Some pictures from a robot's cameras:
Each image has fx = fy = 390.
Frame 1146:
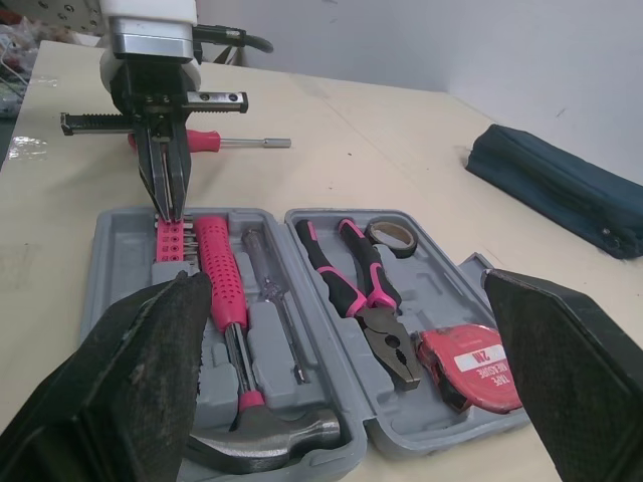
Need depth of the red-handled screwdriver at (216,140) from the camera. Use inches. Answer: 16.2 inches.
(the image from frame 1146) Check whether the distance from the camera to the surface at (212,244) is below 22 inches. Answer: Yes.
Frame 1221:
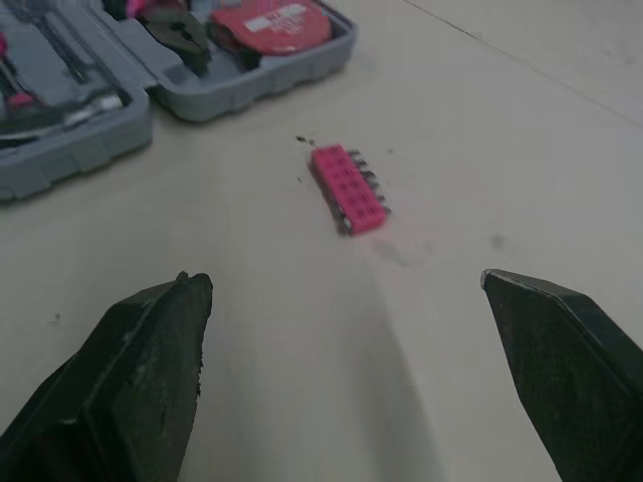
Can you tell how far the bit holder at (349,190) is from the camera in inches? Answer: 7.1 inches.
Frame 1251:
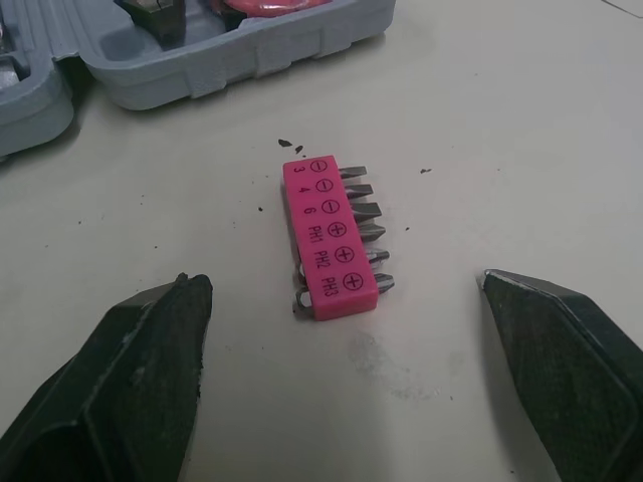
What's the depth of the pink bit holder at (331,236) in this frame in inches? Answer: 4.0 inches.
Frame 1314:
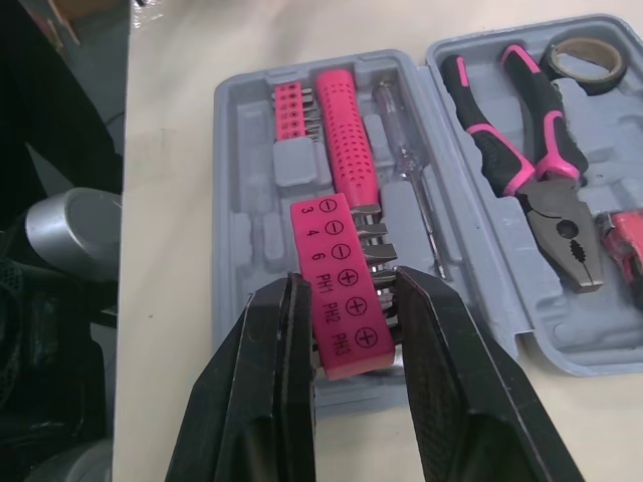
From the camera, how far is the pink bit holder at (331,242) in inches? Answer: 4.0 inches.
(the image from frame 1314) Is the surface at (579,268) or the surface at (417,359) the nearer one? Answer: The surface at (417,359).
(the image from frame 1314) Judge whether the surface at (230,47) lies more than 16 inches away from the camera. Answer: No.
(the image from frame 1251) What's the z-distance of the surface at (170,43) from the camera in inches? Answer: 5.9 inches.
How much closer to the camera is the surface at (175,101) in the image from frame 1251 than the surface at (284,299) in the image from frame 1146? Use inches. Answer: 4.0 inches.
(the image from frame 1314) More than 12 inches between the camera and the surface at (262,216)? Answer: No.
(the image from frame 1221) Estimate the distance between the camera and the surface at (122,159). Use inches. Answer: 7.2 inches.
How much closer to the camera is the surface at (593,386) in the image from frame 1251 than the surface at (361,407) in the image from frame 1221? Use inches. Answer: 2.8 inches.
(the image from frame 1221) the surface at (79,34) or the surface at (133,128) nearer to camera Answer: The surface at (133,128).
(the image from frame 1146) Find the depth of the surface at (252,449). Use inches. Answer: 6.6 inches.
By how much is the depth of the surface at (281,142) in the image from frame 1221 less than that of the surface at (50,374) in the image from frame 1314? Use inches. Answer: 2.6 inches.
